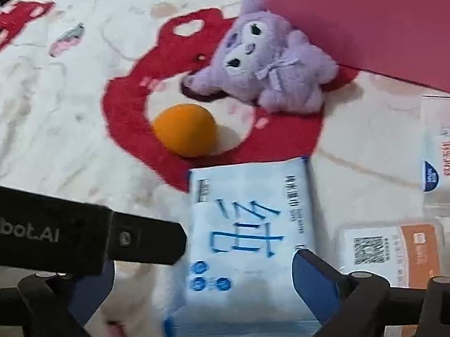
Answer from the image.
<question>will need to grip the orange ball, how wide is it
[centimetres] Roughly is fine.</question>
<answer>Around 5 centimeters.</answer>
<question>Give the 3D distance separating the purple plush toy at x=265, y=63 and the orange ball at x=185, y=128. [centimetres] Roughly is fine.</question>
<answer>Around 8 centimeters.</answer>
